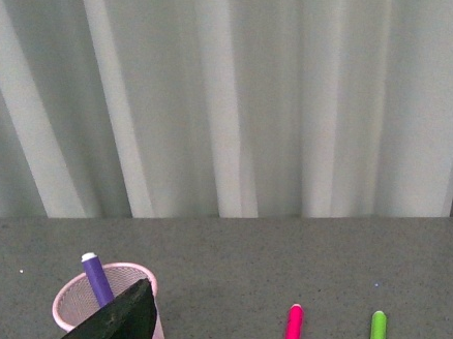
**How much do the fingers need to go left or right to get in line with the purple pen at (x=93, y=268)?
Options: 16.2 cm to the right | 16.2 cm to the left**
16.2 cm to the left

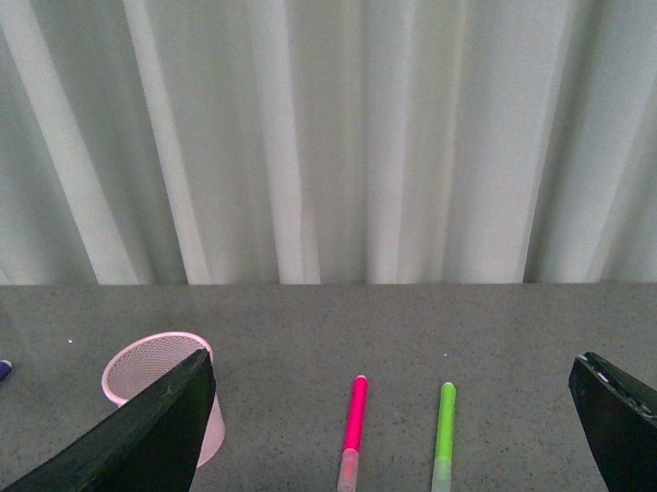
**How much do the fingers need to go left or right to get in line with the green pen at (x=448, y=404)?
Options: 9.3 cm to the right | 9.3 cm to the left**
9.3 cm to the right

